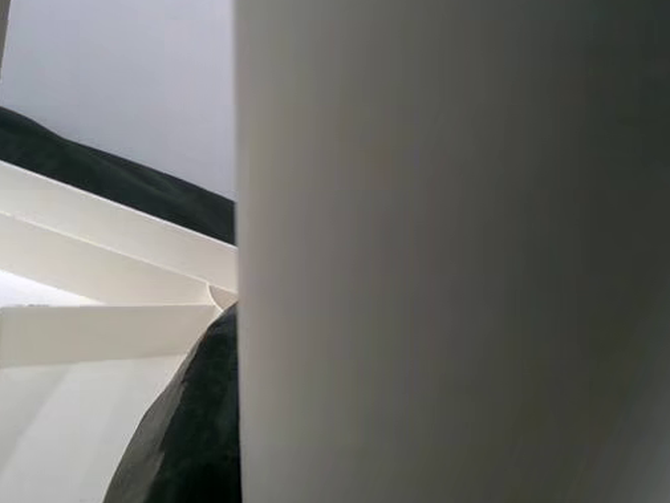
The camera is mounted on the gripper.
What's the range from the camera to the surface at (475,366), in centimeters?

It's about 5 centimeters away.

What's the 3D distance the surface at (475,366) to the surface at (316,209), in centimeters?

Approximately 2 centimeters.

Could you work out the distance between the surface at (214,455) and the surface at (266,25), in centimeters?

I get 5 centimeters.

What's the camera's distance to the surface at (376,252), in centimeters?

Roughly 5 centimeters from the viewpoint.

